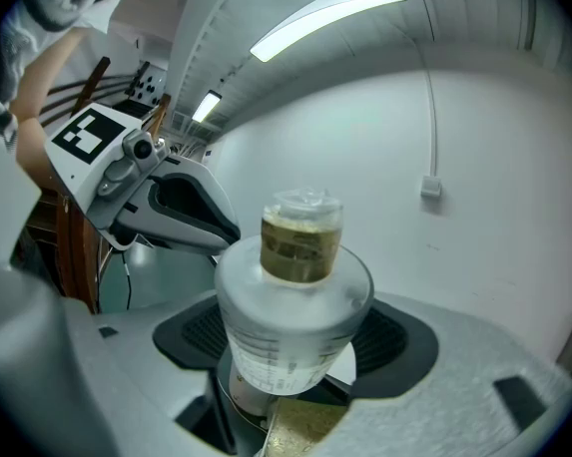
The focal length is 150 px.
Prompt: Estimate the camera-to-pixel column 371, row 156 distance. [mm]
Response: I'd say 746 mm.

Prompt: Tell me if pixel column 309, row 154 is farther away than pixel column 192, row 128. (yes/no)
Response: No.

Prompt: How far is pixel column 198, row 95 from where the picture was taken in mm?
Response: Estimated at 1815 mm.

